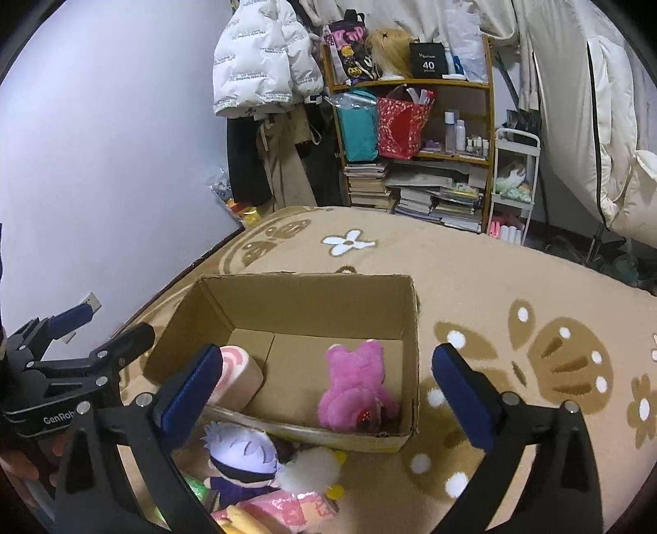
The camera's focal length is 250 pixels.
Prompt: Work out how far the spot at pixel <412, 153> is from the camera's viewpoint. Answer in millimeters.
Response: 897 mm

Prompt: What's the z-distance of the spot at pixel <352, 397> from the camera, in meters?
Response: 0.208 m

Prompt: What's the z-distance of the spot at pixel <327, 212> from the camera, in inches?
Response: 23.9 in

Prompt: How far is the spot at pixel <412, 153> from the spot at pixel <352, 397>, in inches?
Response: 37.8 in

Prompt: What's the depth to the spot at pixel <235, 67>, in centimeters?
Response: 63.9 cm

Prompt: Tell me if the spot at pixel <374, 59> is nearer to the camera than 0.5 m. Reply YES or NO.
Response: NO

